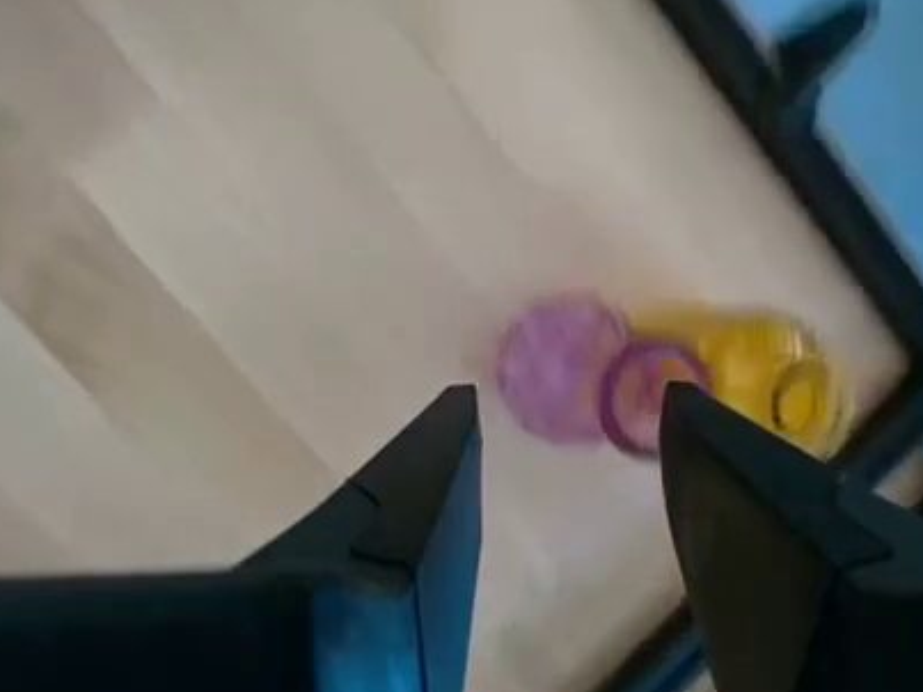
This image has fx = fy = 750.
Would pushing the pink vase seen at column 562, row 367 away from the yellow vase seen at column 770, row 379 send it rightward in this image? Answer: No
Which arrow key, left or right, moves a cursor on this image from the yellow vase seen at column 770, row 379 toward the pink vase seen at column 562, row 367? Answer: Left
